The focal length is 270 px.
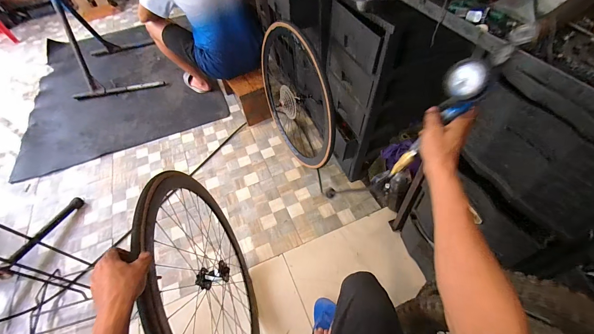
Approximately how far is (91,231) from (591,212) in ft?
5.54

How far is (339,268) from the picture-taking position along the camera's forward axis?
1.10 meters

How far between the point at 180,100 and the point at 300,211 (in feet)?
3.75

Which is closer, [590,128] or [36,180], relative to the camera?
[590,128]

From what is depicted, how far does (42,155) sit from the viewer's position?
5.101ft

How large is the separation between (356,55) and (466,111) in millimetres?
571

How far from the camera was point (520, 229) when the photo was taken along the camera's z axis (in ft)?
1.85

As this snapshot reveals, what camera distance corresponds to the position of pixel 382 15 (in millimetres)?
778

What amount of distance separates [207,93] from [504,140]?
1696mm

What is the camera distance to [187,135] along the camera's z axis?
161.3 cm

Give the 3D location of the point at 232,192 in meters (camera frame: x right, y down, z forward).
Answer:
(-0.323, 0.130, 1.363)

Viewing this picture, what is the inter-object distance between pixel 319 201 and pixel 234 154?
55.4 centimetres

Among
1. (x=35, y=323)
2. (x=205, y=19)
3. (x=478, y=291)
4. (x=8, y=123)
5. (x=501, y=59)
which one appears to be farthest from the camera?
(x=8, y=123)

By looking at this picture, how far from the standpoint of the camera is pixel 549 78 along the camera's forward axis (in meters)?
0.43

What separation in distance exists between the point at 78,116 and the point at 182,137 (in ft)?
2.31

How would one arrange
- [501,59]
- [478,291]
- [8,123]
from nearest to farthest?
[478,291]
[501,59]
[8,123]

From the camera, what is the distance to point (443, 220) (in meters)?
0.42

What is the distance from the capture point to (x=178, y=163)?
1.50 metres

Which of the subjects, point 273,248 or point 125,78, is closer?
point 273,248

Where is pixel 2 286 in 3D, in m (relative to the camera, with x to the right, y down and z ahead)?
(-1.214, 0.492, 1.121)

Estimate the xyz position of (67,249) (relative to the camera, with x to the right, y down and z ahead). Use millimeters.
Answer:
(-1002, 362, 1186)

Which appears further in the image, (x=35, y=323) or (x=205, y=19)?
(x=205, y=19)

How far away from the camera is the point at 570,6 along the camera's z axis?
48.8 cm
